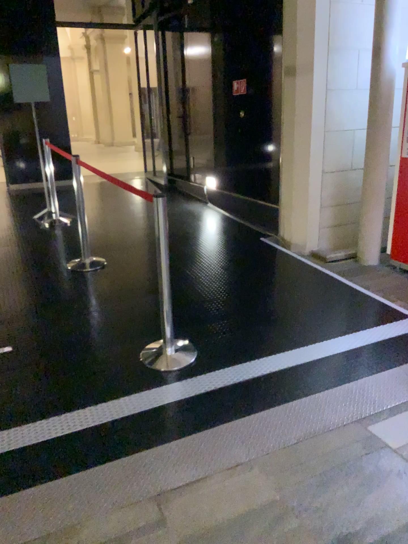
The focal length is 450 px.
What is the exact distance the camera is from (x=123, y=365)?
2.72m

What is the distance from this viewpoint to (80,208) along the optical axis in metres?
4.07

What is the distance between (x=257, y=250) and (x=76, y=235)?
1765 millimetres

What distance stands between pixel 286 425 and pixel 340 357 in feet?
2.46

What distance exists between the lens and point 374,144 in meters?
4.14

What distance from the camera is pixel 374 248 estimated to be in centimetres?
439

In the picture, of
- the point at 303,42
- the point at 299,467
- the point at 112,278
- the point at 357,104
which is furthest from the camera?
the point at 357,104

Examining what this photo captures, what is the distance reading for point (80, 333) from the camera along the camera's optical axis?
3.07 m

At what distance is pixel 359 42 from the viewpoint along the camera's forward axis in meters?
4.44

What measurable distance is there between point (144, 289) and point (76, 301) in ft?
1.77

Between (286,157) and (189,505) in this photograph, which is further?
(286,157)

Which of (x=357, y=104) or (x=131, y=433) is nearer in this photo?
(x=131, y=433)

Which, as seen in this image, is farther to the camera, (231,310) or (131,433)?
(231,310)

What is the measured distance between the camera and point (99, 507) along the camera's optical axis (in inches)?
70.3

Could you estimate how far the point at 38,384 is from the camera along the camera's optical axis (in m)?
2.54

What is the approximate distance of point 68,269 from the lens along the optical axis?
157 inches

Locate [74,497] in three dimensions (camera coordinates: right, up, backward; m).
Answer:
(-0.52, -0.93, -1.83)

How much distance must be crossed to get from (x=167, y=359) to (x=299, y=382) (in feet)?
2.59

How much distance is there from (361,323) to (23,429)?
225 cm

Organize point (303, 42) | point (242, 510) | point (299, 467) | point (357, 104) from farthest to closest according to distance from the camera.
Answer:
point (357, 104)
point (303, 42)
point (299, 467)
point (242, 510)

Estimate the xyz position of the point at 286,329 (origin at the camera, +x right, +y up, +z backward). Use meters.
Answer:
(0.58, -0.44, -3.13)

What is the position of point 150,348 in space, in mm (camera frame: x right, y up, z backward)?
(-332, -525, -2893)

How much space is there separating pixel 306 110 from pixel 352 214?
1.25 meters
